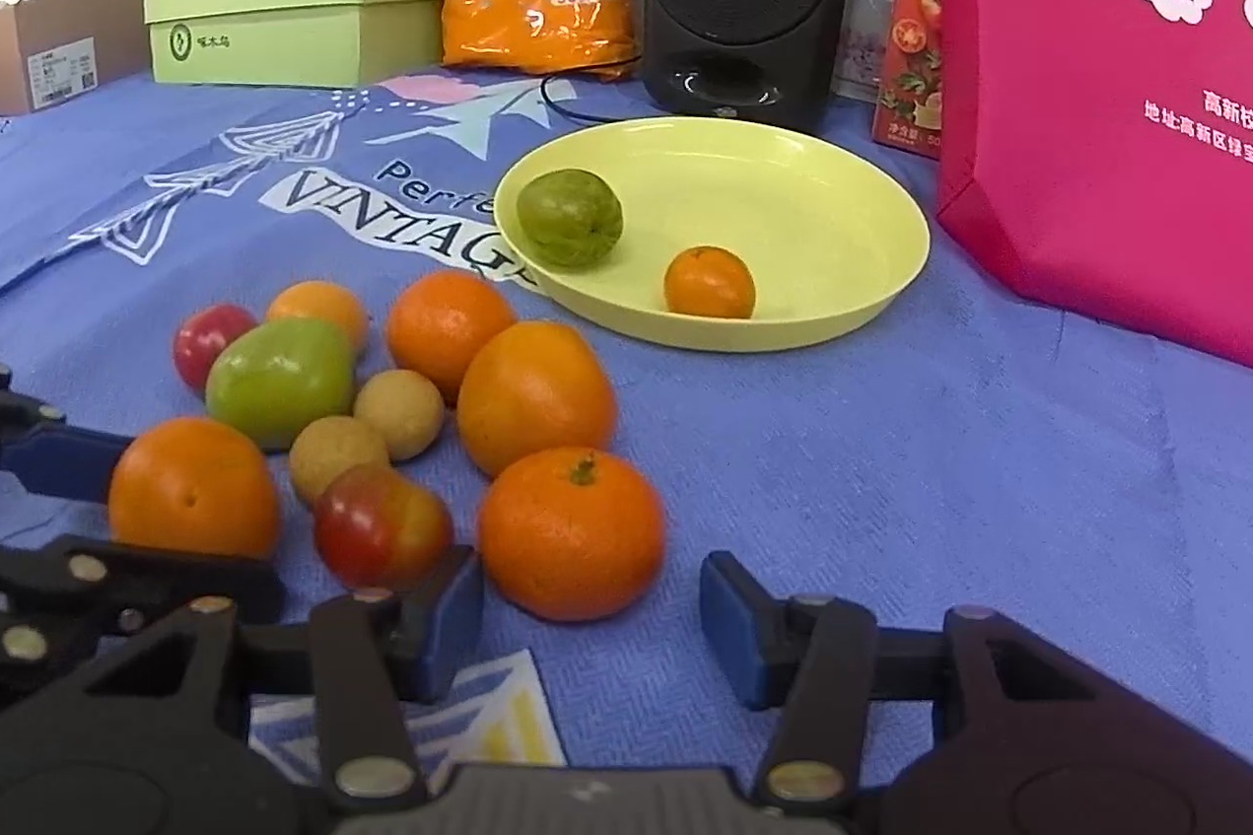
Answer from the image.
In a left-to-right mirrored copy of this picture, which half holds the part of the cardboard box at column 36, row 39: left or right?
Right
Should a planner that only sees the left half of the picture be able to grasp the cardboard box at column 36, row 39?
Yes
